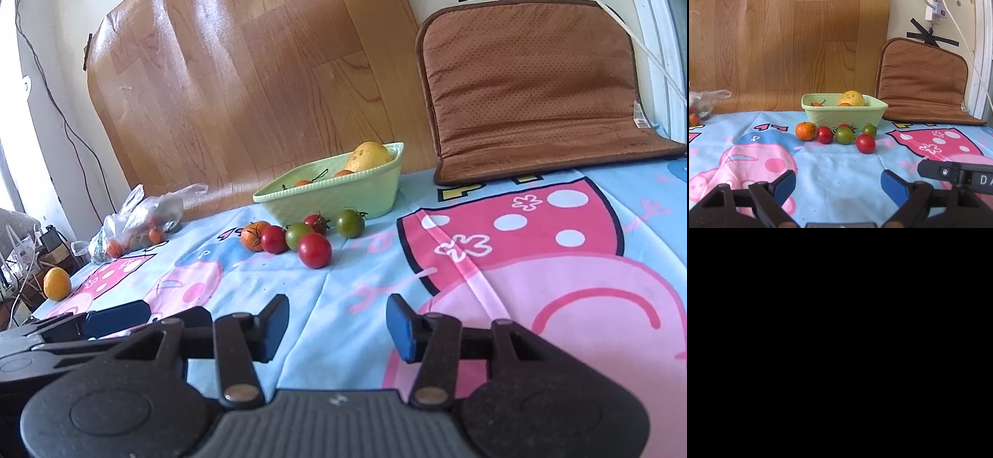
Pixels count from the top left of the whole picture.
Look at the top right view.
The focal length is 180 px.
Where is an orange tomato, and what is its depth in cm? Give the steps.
Location: (805, 130)
Edges: (795, 131), (817, 131)
Span in pixels = 817 - 795 = 22 px
Physical span ~ 3.8 cm
Depth = focal length * physical span / span in pixels = 180 * 3.8 / 22 = 31.1 cm
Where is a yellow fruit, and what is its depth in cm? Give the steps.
Location: (851, 97)
Edges: (839, 98), (863, 98)
Span in pixels = 863 - 839 = 24 px
Physical span ~ 6.1 cm
Depth = focal length * physical span / span in pixels = 180 * 6.1 / 24 = 45.8 cm
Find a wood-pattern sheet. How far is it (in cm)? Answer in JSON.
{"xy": [778, 37], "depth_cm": 42.9}
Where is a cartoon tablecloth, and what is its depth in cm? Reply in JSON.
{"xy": [836, 166], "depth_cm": 24.1}
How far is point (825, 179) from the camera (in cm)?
21.3
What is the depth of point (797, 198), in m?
0.180
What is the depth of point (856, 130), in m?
0.348
